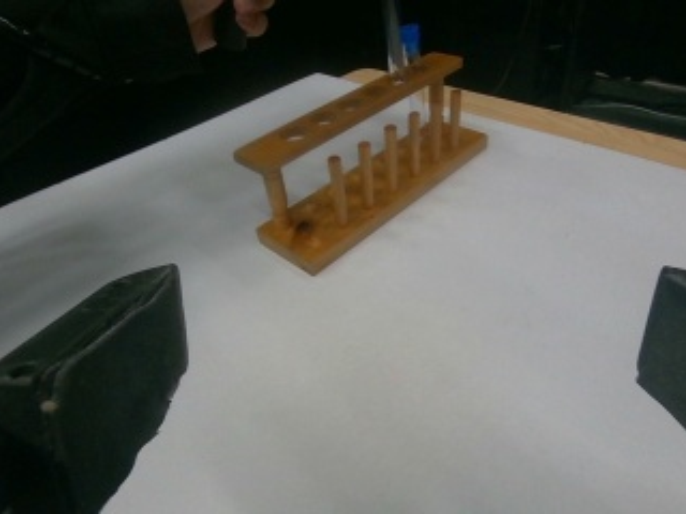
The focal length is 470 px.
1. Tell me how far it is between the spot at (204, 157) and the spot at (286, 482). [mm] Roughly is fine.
~382 mm
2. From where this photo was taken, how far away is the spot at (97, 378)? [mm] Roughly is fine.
I'd estimate 63 mm.
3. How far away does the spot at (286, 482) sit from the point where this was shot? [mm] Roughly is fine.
I'd say 233 mm.
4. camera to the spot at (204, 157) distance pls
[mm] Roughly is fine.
Around 519 mm.
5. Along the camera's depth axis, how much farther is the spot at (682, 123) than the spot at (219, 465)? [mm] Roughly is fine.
About 1398 mm.
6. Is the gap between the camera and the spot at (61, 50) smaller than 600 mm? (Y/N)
Y
